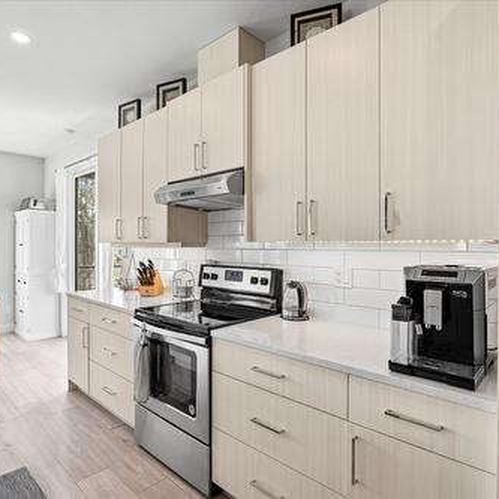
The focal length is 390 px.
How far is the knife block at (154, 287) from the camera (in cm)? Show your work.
Endpoints: (155, 271), (155, 296)
Physical size: about 20.6 cm
Size in the image = 296 - 271 = 25 px
Distance = focal length * physical size / size in the image = 390 * 20.6 / 25 = 321.4 cm
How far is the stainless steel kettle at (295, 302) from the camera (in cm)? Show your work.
Endpoints: (294, 279), (294, 320)
Physical size: about 22.6 cm
Size in the image = 320 - 279 = 41 px
Distance = focal length * physical size / size in the image = 390 * 22.6 / 41 = 215.0 cm
